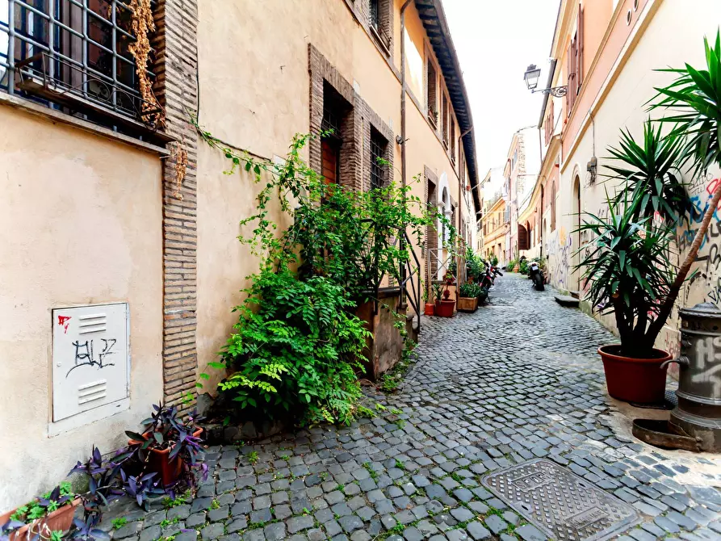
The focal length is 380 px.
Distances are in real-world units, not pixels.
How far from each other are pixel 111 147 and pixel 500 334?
7.09m

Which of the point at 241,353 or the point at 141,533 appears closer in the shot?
the point at 141,533

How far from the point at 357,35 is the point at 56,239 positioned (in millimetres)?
6120

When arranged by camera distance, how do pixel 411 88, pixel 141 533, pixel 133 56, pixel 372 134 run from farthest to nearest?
pixel 411 88, pixel 372 134, pixel 133 56, pixel 141 533

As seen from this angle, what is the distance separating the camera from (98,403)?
2510mm

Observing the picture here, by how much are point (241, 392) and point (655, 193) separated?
4.79 m

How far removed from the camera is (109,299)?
260 cm

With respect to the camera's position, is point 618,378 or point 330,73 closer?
point 618,378

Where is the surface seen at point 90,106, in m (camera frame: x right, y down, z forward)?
(-1.75, -1.07, 2.44)

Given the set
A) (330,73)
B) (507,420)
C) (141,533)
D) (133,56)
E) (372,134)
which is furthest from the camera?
(372,134)

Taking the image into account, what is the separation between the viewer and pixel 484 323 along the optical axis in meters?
8.84

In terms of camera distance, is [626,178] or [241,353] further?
[626,178]

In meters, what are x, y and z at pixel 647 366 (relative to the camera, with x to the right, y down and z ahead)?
(2.94, 0.99, 3.84)

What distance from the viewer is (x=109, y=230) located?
8.54 ft

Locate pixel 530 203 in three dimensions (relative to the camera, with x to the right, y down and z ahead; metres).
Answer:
(11.29, -4.49, 25.00)

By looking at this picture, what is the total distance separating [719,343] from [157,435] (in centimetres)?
418

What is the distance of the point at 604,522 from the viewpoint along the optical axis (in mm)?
2223

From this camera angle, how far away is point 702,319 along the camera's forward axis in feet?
9.75

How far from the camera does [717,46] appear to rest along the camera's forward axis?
3.08 metres

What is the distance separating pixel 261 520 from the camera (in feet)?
7.39

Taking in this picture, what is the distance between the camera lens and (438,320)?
9.27 m

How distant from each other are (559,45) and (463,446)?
15.7 m

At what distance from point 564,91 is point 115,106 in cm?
1455
